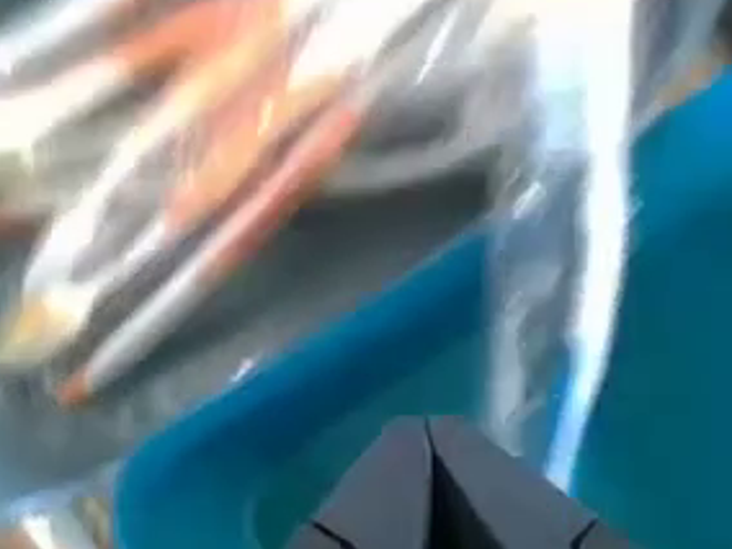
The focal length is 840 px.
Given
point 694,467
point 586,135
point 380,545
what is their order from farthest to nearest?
1. point 694,467
2. point 586,135
3. point 380,545

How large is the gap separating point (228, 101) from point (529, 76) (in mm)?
71

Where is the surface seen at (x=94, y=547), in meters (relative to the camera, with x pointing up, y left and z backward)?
(-0.073, 0.073, -0.220)

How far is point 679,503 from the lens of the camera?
0.689 ft

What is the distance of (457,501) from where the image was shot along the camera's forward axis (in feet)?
0.27

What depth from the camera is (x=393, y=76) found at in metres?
0.19

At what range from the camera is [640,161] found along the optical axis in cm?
18.7

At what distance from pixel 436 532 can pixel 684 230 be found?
166 mm

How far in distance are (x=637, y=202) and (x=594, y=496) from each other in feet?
0.25

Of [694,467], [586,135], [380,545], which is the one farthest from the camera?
[694,467]

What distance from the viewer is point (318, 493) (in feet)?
0.73

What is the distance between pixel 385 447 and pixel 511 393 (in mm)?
84

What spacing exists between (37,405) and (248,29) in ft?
0.39

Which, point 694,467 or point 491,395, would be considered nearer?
point 491,395

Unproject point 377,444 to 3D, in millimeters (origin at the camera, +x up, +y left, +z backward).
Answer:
(-19, -1, -94)

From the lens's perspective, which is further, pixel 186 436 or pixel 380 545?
pixel 186 436

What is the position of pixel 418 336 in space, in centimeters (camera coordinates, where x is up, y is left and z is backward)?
(-1.5, -1.3, -20.5)

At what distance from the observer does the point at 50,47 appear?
211 mm

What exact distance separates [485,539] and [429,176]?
139 millimetres

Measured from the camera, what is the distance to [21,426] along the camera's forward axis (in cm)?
21.8

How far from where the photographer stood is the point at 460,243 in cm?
17.0

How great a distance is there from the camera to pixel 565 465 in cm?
17.0

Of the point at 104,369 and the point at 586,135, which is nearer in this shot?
the point at 586,135
